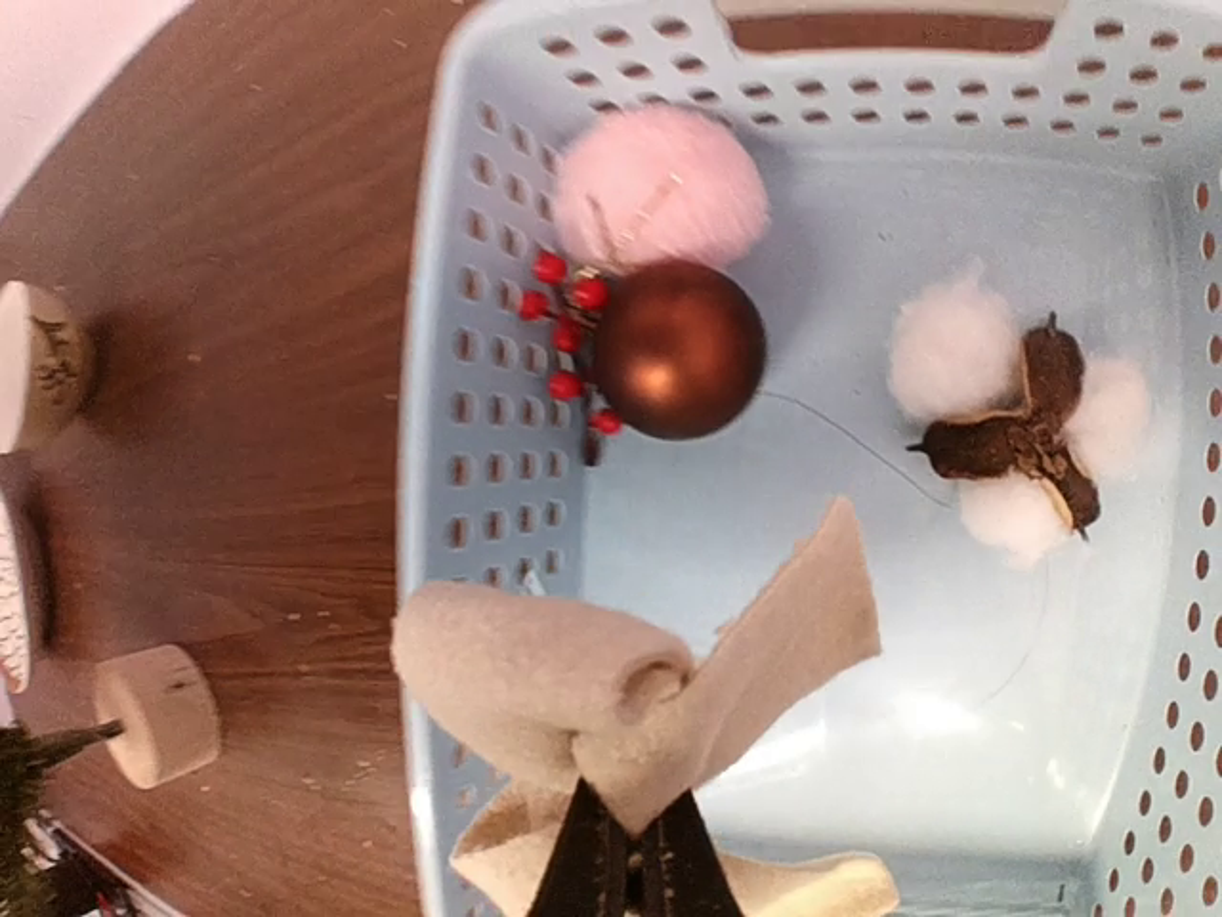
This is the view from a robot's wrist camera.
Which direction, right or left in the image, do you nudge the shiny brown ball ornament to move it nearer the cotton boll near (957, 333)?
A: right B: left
A

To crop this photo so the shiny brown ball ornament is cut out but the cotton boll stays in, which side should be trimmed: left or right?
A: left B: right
A

